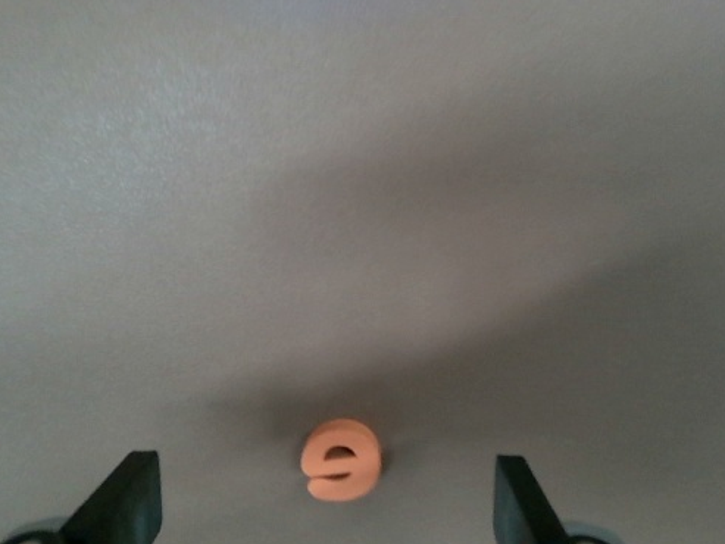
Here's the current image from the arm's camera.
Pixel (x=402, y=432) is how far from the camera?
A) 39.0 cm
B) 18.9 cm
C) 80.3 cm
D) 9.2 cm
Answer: B
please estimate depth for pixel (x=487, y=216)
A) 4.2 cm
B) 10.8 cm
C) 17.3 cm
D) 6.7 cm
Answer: C
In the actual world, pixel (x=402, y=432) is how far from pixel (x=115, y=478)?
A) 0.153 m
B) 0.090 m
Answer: B
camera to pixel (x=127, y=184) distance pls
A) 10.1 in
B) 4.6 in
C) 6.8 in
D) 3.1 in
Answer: C
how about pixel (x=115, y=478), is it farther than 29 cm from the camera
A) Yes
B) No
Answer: B
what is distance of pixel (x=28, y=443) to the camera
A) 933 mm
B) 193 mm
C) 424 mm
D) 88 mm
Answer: B
